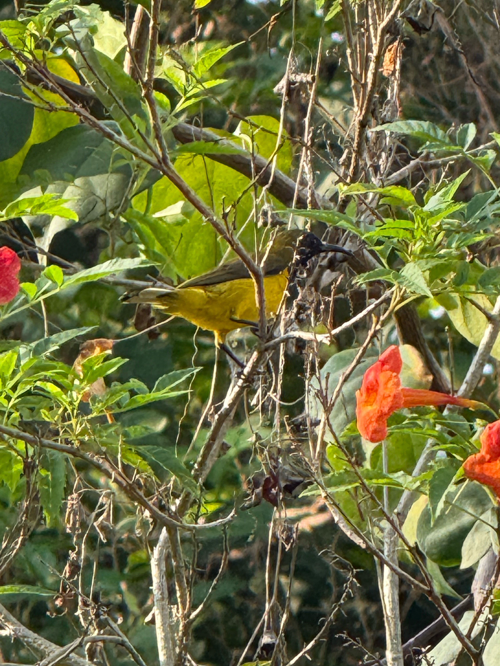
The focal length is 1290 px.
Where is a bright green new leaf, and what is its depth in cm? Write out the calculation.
Position in the image: (104, 270)
Edge pixels: (63, 282), (149, 261)
Apparent size = sqrt((149 - 63)**2 + (282 - 261)**2) = 89 px
True size ~ 4.2 cm
Distance from the camera = focal length * true size / apparent size = 1290 * 4.2 / 89 = 60.9 cm
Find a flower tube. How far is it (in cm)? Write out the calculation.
Position in the image: (392, 396)
Edge pixels: (356, 401), (480, 403)
Apparent size = sqrt((480 - 356)**2 + (403 - 401)**2) = 124 px
True size ~ 5.9 cm
Distance from the camera = focal length * true size / apparent size = 1290 * 5.9 / 124 = 61.4 cm
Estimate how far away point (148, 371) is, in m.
0.882
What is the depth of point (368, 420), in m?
0.600
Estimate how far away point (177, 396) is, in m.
0.905
